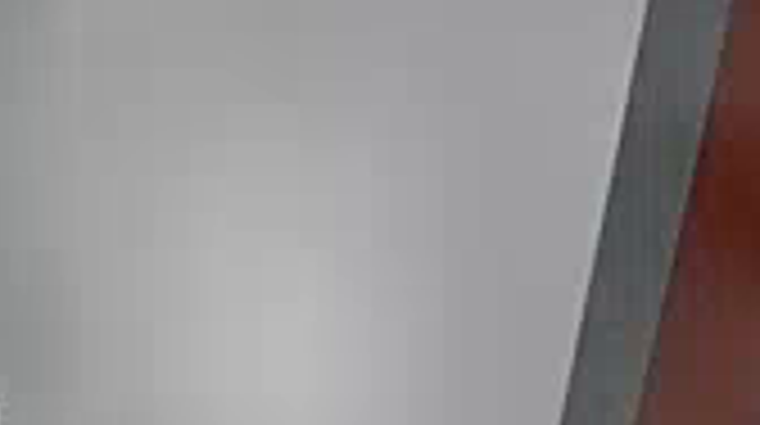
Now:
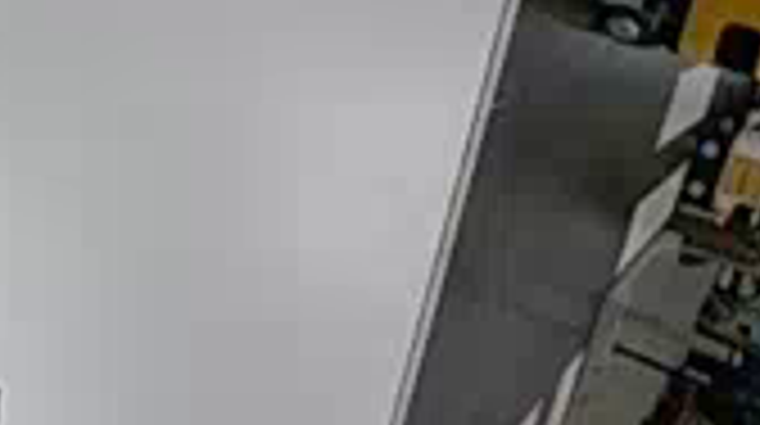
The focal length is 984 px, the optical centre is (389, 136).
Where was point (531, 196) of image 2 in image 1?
out of view
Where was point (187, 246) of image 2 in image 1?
[168, 316]
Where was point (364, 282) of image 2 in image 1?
[463, 349]
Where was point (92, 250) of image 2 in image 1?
[33, 323]
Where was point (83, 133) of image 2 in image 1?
out of view
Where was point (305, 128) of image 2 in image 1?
[321, 197]
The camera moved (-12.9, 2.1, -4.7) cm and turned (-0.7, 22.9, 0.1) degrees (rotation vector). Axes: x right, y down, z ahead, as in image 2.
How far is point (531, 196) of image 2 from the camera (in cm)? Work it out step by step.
In image 1: out of view, so can't triangulate
Estimated depth: about 400.5 cm
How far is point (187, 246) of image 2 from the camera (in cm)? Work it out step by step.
In image 1: (168, 316)
Lens distortion: small
Corrected for the turn = (168, 316) rotated by (0.7, -22.9, -0.1) degrees = (-313, 339)
Shift in x = -313 - 187 = -500 px
Pixels from centre = -313 - 389 = -702 px
Depth = (focal length * move right - pixels from centre * move ahead) / shift = (984 * (-12.9) - (-702) * (-4.7)) / (-500) = (-12693.6 - 3299.4) / (-500) = -15993 / (-500) = 32.0 cm
